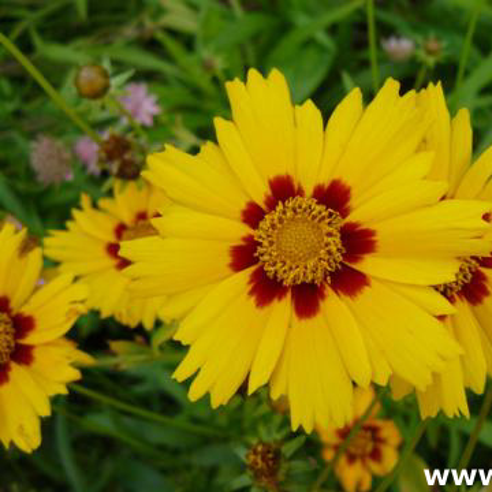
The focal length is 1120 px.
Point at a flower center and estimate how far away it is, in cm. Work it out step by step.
Location: (299, 242)
Endpoints: (264, 269), (338, 213)
Size in pixels = √((338 - 264)² + (269 - 213)²) = 93 px
Real size ≈ 1.4 cm
Depth = focal length × real size / size in pixels = 1120 × 1.4 / 93 = 16.9 cm
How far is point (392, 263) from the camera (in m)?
0.158
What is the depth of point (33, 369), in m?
0.183
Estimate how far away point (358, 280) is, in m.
0.162
